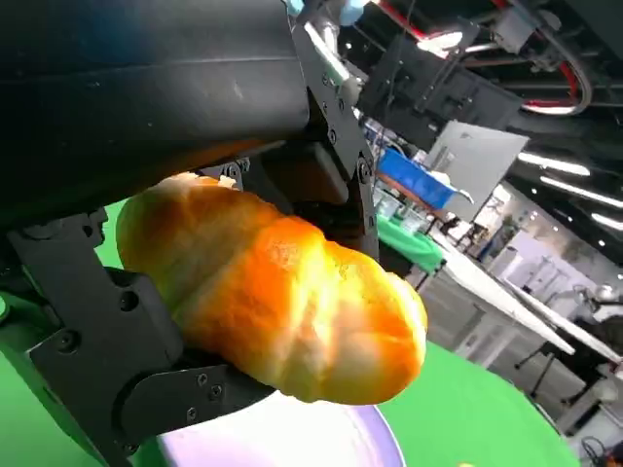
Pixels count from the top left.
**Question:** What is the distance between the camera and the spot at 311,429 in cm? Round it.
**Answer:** Its depth is about 29 centimetres.

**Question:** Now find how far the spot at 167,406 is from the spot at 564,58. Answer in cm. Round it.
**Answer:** Approximately 459 centimetres.

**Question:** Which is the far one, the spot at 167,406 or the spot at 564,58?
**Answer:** The spot at 564,58, it's more distant.

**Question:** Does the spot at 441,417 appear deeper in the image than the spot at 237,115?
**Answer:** yes

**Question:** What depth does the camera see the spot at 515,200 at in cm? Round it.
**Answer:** Roughly 538 centimetres from the viewpoint.

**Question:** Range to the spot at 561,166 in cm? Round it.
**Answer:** Somewhere near 489 centimetres.

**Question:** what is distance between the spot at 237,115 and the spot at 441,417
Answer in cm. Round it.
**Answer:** roughly 45 centimetres

